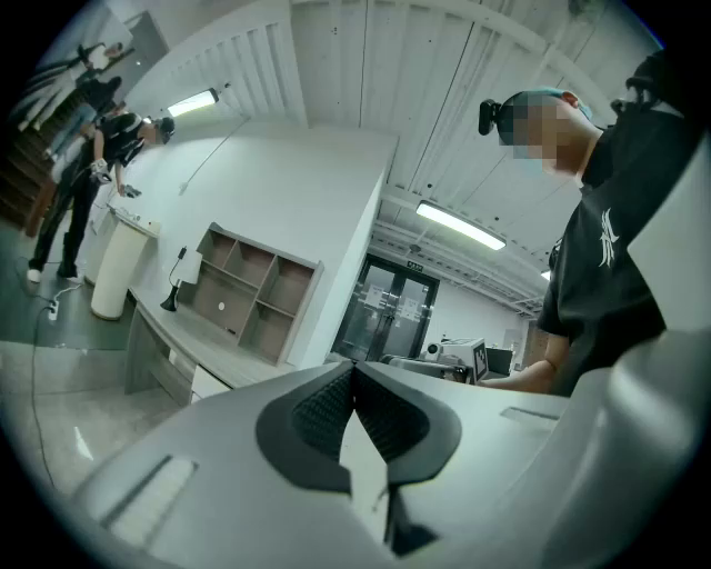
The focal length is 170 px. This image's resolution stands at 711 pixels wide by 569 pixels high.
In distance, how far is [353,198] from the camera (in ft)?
3.848

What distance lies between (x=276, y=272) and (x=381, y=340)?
305.5 cm

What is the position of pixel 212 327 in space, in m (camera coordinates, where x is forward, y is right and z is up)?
(0.836, -0.890, -0.282)

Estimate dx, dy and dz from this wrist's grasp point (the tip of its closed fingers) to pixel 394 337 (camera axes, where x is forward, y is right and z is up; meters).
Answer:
(3.413, 0.841, -1.160)

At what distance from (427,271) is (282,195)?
3.456m

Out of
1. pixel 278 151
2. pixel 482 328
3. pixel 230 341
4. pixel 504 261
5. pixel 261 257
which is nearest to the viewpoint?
pixel 230 341

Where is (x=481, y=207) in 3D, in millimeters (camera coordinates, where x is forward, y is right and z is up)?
(1773, 1626, 971)

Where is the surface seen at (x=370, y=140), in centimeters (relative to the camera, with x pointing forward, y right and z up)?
(135.8, 14.1, 139.2)

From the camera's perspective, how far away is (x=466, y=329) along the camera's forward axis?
350.1cm

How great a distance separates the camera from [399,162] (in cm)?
170.6

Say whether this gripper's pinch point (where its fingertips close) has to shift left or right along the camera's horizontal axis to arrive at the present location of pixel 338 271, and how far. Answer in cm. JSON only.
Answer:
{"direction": "left", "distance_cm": 11.9}

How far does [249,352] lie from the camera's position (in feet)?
2.529

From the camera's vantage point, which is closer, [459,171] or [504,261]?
[459,171]

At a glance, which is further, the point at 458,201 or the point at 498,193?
the point at 458,201

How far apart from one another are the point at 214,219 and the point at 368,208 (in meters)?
1.282

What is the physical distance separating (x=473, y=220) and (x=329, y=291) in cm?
231.5

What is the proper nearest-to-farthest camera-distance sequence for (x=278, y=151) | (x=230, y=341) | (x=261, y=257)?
1. (x=230, y=341)
2. (x=261, y=257)
3. (x=278, y=151)

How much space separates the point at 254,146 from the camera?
132.9 cm

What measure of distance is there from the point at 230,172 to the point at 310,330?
5.504 ft

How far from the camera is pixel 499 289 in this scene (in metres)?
3.289

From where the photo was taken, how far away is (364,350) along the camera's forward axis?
11.301 ft

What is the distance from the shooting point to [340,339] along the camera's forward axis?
11.417ft

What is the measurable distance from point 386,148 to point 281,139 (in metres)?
1.081

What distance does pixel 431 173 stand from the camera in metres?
1.676

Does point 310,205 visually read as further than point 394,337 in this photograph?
No

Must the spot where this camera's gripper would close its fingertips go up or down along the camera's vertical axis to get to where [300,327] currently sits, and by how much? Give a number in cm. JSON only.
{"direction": "down", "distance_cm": 21.3}

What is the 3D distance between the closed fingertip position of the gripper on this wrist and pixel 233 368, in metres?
0.758
